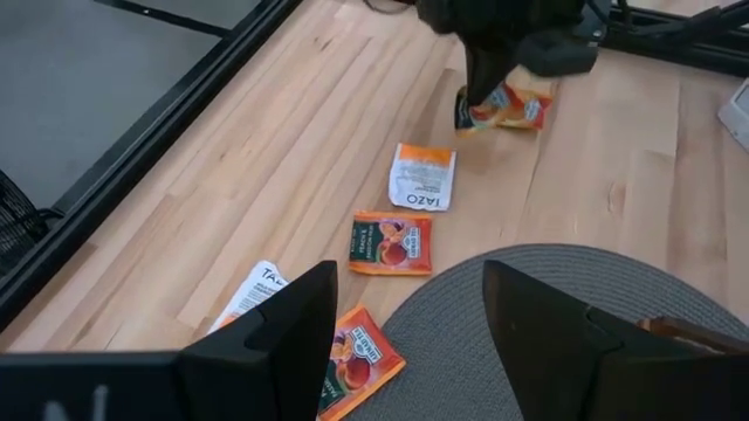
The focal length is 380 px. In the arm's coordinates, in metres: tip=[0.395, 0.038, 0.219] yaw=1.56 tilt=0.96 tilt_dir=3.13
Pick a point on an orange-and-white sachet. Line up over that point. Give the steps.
Orange-and-white sachet: at (421, 179)
Spot straight below the gripper: (393, 404)
Offset right in the picture ≈ 0.035 m
Offset up in the picture ≈ 0.207 m
Picture right, in the arm's axes = (cos(yaw), sin(yaw)) = (cos(1.56), sin(1.56)) = (0.011, 1.000)
Picture up, in the arm's axes = (-sin(yaw), cos(yaw)) = (-1.000, 0.011)
Move = offset right × picture right + offset up × picture up = 0.035 × (0.011, 1.000) + 0.207 × (-1.000, 0.011) = (-0.207, 0.037) m
Target = tip + move = (0.395, 0.038) + (-0.207, 0.037) = (0.188, 0.075) m
Length of the move = √((-0.207)² + 0.037²) = 0.210 m
Lined up before the move (within 0.02 m)? 0.210 ≥ 0.02, so no
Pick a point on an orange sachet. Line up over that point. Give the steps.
Orange sachet: at (392, 244)
Spot straight below the gripper: (393, 404)
Offset right in the picture ≈ 0.003 m
Offset up in the picture ≈ 0.134 m
Picture right, in the arm's axes = (cos(yaw), sin(yaw)) = (cos(1.56), sin(1.56)) = (0.011, 1.000)
Picture up, in the arm's axes = (-sin(yaw), cos(yaw)) = (-1.000, 0.011)
Move = offset right × picture right + offset up × picture up = 0.003 × (0.011, 1.000) + 0.134 × (-1.000, 0.011) = (-0.134, 0.004) m
Target = tip + move = (0.395, 0.038) + (-0.134, 0.004) = (0.261, 0.042) m
Length of the move = √((-0.134)² + 0.004²) = 0.134 m
Lined up before the move (within 0.02 m)? 0.134 ≥ 0.02, so no
